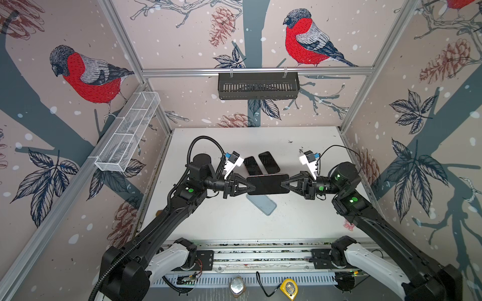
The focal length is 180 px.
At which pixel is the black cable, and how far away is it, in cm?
(258, 278), 70.7 cm
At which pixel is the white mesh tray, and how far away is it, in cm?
(118, 152), 72.6 cm
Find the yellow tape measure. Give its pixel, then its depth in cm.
(289, 287), 67.1 cm
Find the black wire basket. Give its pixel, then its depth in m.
(261, 86), 1.079 m
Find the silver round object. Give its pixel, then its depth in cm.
(237, 285), 60.3 cm
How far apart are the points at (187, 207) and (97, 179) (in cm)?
43.8
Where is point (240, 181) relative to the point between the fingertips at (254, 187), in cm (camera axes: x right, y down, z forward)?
-4.8, -2.4, -2.1
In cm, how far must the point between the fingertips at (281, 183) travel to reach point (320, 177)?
12.9
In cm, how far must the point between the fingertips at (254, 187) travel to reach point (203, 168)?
18.9
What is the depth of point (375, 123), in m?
0.942
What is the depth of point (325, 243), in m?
0.809
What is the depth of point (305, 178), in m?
0.589
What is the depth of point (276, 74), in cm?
93.7
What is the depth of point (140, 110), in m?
0.897
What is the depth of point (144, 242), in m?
0.429
